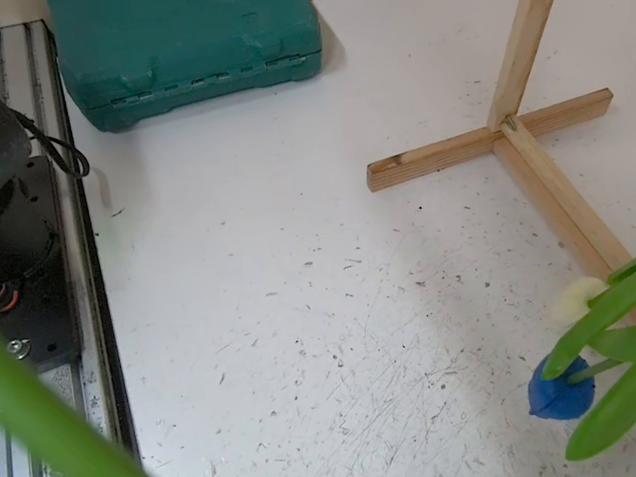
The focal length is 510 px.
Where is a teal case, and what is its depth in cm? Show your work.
Position in the image: (181, 34)
Edge pixels: (57, 56), (314, 9)
Size in pixels = √((314 − 57)² + (56 − 9)²) = 261 px
Physical size ≈ 24.3 cm
Depth = focal length × physical size ÷ size in pixels = 510 × 24.3 ÷ 261 = 47.5 cm
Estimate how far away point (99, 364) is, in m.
0.37
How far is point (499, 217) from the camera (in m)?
0.45
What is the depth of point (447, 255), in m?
0.43
